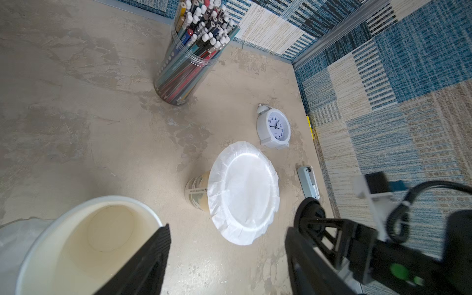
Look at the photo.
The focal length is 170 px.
> What's the distance between the gripper's fingertips and the round leak-proof paper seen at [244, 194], in millimetres?
108 millimeters.
> Work out how far the gripper fingertips are from the white clock. Measure in millimetres.
433 millimeters.
